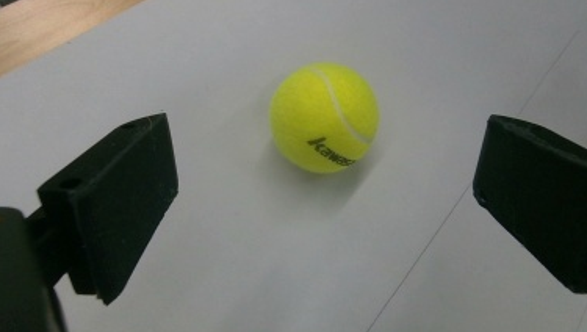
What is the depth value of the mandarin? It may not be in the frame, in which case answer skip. skip
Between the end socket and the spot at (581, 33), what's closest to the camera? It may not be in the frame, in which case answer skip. skip
Point to the ball, then give the depth in cm. It may not be in the frame, in which case answer skip. (324, 118), 17.8 cm
